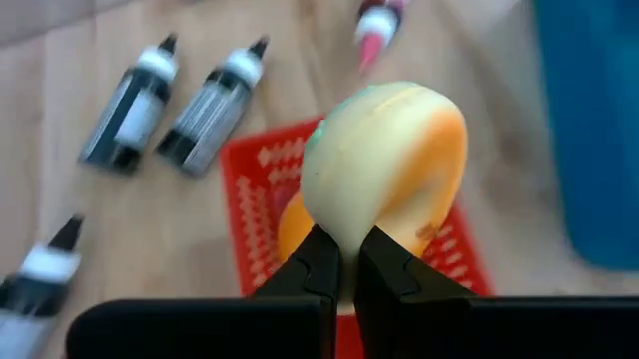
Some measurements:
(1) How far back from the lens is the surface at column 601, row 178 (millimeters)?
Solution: Roughly 176 millimeters.
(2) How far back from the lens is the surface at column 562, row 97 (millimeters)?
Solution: Roughly 214 millimeters.
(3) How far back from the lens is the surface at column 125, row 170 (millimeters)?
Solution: Roughly 228 millimeters.
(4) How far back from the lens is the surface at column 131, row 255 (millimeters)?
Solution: Roughly 236 millimeters.
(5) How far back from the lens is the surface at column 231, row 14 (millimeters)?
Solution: Roughly 287 millimeters.
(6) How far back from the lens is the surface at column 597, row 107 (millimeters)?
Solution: Roughly 181 millimeters.
